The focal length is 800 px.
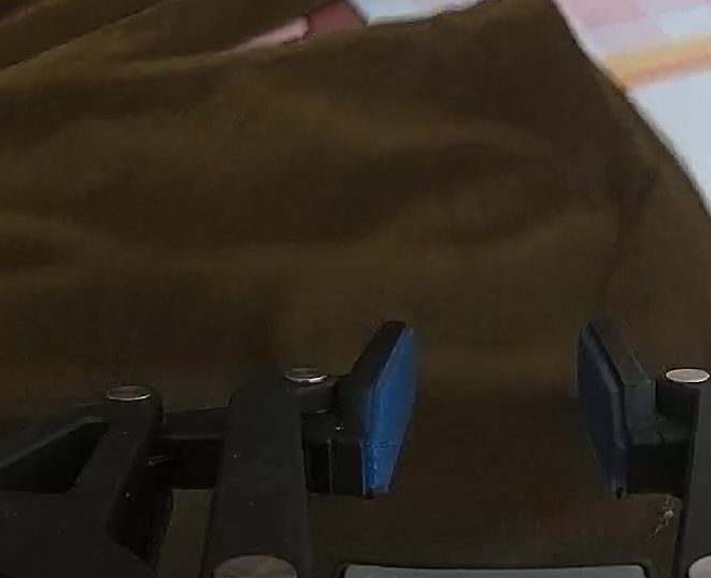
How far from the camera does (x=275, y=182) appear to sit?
0.728 feet

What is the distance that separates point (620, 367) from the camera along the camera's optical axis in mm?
109

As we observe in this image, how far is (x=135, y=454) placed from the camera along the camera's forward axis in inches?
3.24

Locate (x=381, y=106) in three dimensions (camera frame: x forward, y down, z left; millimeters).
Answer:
(234, -53, -7)

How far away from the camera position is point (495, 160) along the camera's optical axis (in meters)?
0.22

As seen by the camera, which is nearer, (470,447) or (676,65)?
(470,447)

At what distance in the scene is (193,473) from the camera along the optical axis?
9.2 centimetres

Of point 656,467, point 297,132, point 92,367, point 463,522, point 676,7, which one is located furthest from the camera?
point 676,7

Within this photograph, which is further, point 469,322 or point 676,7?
point 676,7

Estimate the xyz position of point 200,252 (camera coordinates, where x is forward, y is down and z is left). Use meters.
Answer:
(0.212, -0.009, 0.041)

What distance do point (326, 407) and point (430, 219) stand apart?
121mm

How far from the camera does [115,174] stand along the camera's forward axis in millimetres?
227

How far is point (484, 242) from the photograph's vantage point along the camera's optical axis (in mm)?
208

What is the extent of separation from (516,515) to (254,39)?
0.19 meters

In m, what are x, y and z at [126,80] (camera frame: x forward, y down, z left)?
(0.244, -0.063, 0.074)

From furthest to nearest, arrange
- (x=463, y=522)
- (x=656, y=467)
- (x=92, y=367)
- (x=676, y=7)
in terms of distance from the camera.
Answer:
(x=676, y=7), (x=92, y=367), (x=463, y=522), (x=656, y=467)

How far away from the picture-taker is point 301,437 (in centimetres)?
8.6

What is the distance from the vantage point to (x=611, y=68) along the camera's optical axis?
24.9 cm

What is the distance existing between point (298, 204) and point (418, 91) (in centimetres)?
5.2

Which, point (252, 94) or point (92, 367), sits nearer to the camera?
point (92, 367)

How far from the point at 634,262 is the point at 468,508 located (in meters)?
0.08

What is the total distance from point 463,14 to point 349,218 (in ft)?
0.27

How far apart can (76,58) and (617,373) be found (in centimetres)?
21.6
